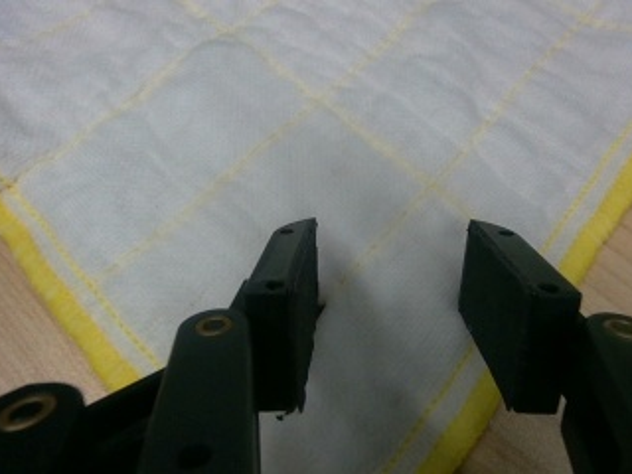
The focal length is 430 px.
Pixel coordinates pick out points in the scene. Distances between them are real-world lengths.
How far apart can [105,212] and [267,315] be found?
68mm

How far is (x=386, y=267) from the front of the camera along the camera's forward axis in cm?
10.0

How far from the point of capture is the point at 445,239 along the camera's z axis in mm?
102

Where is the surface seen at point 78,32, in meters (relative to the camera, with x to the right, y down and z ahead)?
(-0.082, -0.071, 0.154)

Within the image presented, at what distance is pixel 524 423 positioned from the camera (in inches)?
3.79

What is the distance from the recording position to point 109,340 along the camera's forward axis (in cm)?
9.6

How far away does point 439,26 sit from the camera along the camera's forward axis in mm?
149

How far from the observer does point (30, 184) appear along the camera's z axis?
130 millimetres

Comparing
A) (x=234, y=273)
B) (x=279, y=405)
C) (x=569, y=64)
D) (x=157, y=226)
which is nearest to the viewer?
(x=279, y=405)

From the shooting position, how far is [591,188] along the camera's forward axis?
0.396 feet

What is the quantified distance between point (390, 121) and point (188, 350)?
98 millimetres

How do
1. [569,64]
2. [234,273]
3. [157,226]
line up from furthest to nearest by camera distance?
[569,64] → [157,226] → [234,273]

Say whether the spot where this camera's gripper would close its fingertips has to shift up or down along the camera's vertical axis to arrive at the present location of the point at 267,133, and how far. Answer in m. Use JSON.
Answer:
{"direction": "up", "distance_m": 0.041}

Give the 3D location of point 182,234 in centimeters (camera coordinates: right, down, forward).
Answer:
(-3.6, -0.1, 11.9)

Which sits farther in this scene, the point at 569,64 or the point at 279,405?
the point at 569,64

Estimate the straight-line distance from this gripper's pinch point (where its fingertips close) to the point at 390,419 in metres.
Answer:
0.04

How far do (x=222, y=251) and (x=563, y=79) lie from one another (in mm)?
125

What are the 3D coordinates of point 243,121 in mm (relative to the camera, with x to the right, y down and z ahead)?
(-22, -35, 133)

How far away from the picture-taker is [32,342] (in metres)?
0.11

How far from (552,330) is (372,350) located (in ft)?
0.12

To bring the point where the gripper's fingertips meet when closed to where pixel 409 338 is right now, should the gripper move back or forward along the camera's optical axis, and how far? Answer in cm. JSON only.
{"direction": "back", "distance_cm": 1.8}

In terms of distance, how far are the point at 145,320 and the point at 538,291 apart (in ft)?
0.26

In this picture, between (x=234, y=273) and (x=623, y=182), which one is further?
(x=623, y=182)

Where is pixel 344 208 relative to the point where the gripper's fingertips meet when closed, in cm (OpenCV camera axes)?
(-1.0, -1.6, 0.3)

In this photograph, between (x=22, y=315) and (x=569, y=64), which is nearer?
(x=22, y=315)

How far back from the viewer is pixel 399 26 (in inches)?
5.92
